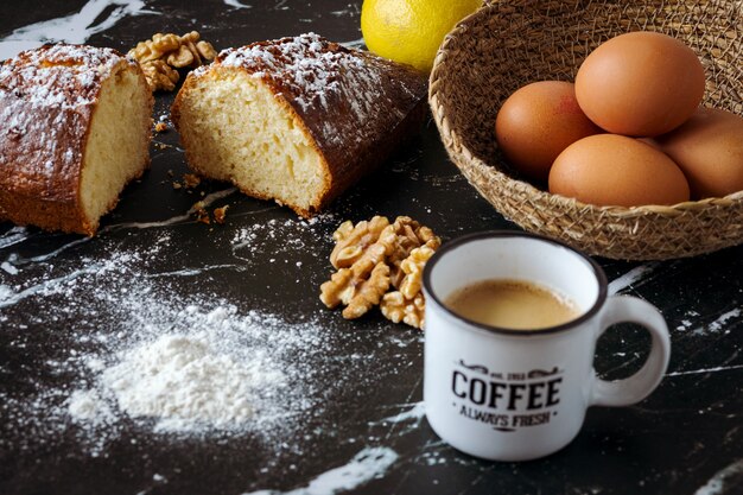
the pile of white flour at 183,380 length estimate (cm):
8.3
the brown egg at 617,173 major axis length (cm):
5.5
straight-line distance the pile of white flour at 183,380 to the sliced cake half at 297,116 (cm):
15.1
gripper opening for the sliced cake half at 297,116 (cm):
8.4
